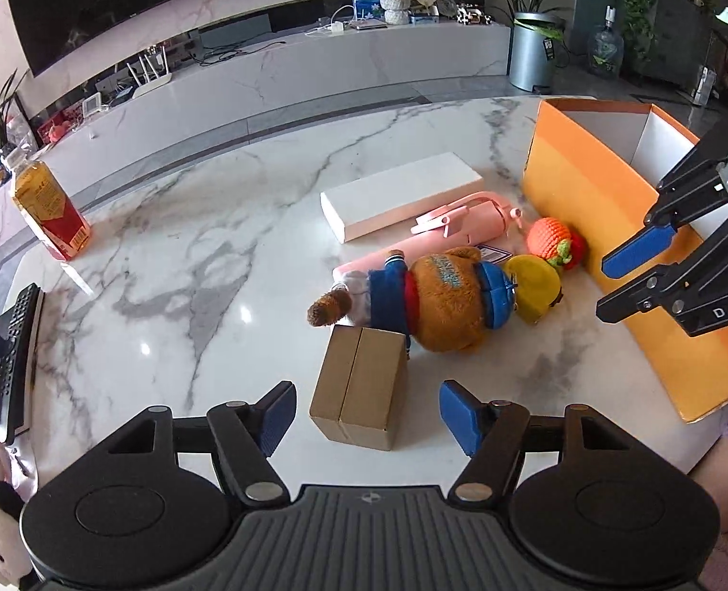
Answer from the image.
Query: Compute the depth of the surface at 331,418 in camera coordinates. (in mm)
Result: About 178mm.
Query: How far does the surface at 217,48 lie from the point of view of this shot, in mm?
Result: About 1370mm.
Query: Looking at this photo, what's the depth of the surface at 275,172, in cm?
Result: About 41.7cm.
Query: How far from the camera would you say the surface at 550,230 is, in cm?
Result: About 27.1cm.
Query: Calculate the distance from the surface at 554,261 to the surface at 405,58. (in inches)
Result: About 63.7in.
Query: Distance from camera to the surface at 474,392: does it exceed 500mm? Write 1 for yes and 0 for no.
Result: 0
